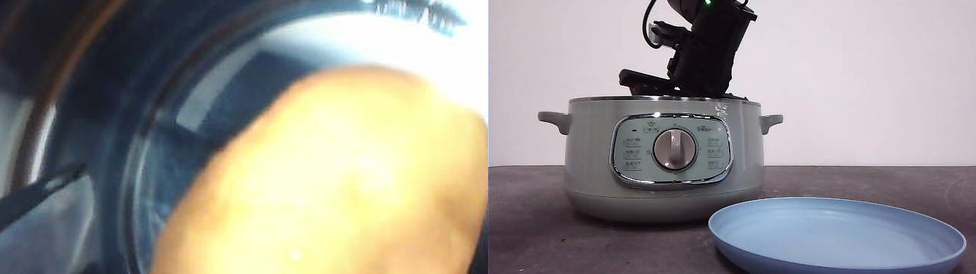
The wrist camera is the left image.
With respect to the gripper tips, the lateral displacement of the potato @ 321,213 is 0.5 centimetres right.
